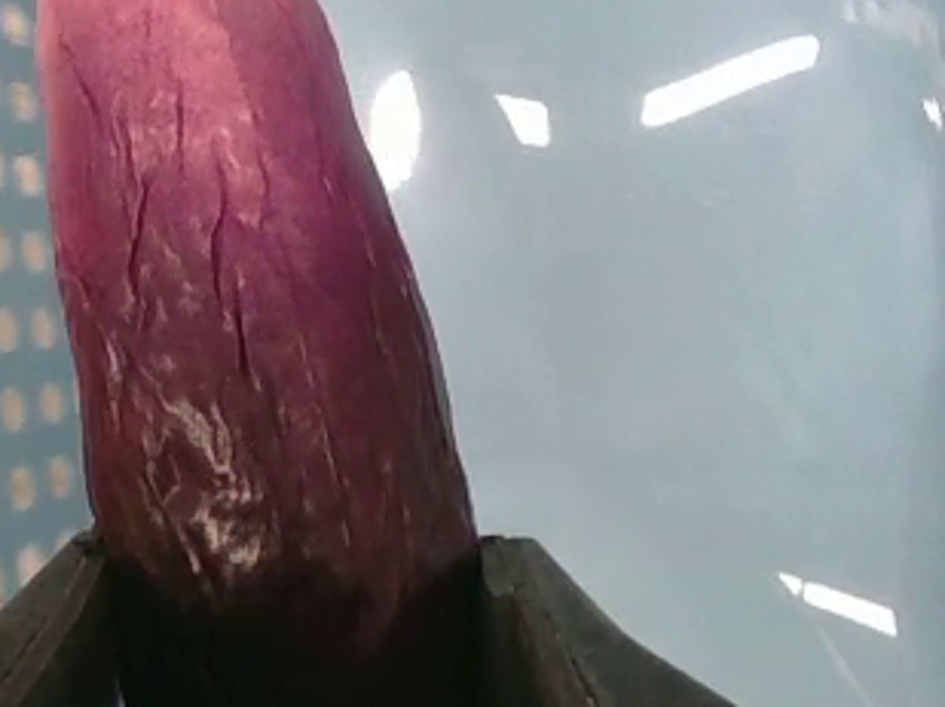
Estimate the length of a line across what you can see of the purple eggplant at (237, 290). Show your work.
Actual size ~ 3.8 cm
Edges: (67, 319), (408, 263)
Size in the image = sqrt((408 - 67)**2 + (319 - 263)**2) = 346 px
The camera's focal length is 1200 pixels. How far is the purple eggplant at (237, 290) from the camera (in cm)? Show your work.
Distance = focal length * actual size / size in the image = 1200 * 3.8 / 346 = 13.2 cm
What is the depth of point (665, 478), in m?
0.258
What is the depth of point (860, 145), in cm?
24.7
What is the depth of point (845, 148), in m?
0.248
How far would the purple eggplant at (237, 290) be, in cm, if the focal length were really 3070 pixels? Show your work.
Distance = focal length * actual size / size in the image = 3070 * 3.8 / 346 = 33.7 cm
